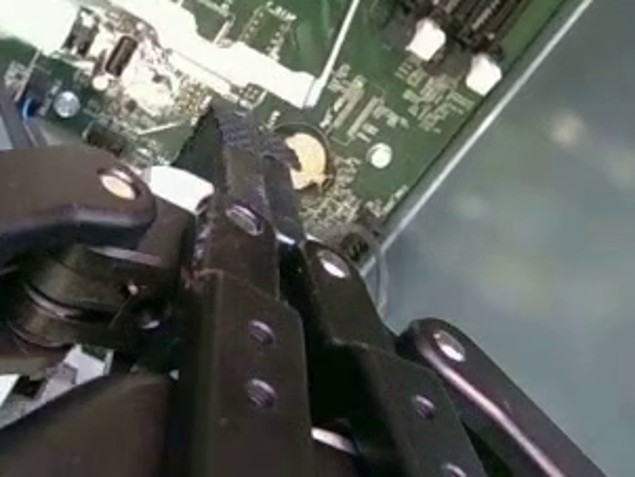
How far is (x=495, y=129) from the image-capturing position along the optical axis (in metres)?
0.261

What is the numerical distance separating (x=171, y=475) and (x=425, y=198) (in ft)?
0.696

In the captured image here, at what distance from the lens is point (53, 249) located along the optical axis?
0.101 metres

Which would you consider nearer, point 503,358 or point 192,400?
point 192,400

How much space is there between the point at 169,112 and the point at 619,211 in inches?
5.11

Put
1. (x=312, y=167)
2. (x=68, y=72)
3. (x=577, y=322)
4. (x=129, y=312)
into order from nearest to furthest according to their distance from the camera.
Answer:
(x=129, y=312)
(x=577, y=322)
(x=68, y=72)
(x=312, y=167)

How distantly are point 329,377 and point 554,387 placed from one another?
9.5 cm

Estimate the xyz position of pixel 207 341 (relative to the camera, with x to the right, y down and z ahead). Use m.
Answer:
(-0.011, 0.011, 0.086)

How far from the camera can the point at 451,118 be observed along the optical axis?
0.888 ft

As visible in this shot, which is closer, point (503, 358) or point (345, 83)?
point (503, 358)

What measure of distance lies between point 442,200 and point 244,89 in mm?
70

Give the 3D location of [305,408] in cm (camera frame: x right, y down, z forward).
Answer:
(-0.1, 1.7, 8.5)

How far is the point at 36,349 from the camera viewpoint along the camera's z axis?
0.339 feet

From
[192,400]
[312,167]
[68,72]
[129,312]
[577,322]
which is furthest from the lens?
[312,167]

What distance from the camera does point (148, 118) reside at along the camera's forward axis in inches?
10.07

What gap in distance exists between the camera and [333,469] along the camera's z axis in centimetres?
9.0

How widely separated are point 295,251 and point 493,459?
0.044 m

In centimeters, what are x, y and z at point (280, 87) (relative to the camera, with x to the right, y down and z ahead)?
(-0.9, -3.8, 20.8)

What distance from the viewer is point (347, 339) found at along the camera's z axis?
11.3 centimetres

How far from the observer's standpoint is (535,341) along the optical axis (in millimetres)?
202

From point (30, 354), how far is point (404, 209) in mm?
190

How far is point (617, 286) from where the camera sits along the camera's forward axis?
18.9 cm

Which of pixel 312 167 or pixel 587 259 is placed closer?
pixel 587 259
